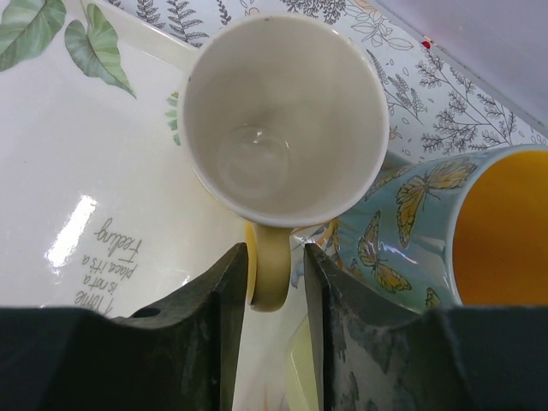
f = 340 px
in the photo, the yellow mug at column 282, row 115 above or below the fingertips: Above.
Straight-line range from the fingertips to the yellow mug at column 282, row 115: 7.4 centimeters.
